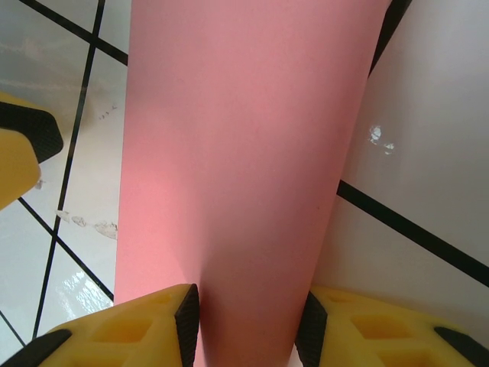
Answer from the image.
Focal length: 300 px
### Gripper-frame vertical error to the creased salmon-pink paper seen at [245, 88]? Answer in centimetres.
6.0 cm up

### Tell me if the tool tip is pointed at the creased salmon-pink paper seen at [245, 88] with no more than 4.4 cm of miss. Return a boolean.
false

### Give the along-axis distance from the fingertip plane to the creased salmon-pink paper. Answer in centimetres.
approximately 1.3 cm

